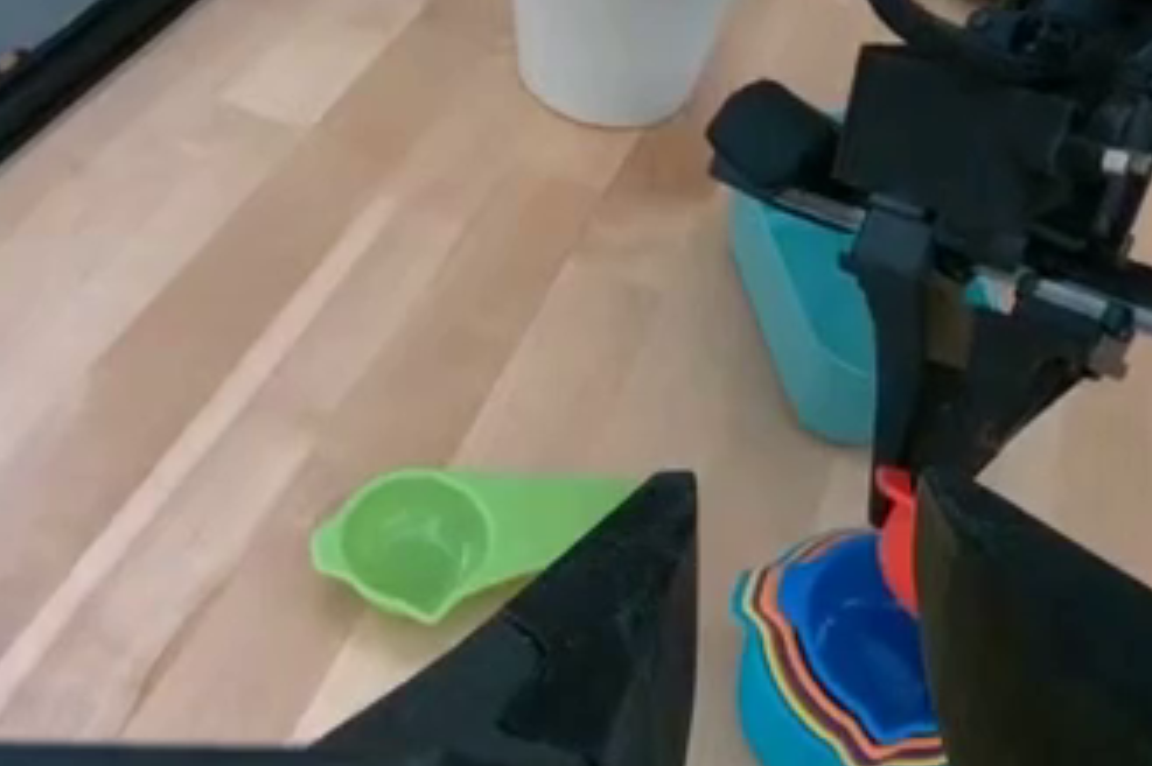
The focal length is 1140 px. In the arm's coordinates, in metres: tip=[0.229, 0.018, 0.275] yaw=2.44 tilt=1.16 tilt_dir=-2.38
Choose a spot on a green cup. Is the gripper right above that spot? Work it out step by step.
Green cup: at (432, 533)
Spot straight below the gripper: below the picture
Gap right in the picture: about -0.047 m
Gap up in the picture: about 0.171 m
Picture right, in the arm's axes = (cos(yaw), sin(yaw)) = (cos(2.44), sin(2.44)) = (-0.764, 0.645)
Picture up, in the arm's axes = (-sin(yaw), cos(yaw)) = (-0.645, -0.764)
Move = gap right * picture right + gap up * picture up = -0.047 * (-0.764, 0.645) + 0.171 * (-0.645, -0.764) = (-0.074, -0.161) m
New position = tip + move = (0.229, 0.018) + (-0.074, -0.161) = (0.155, -0.143) m
Distance to move = sqrt((-0.074)^2 + (-0.161)^2) = 0.177 m
Lined up (within 0.02 m)? 0.177 >= 0.02, so no
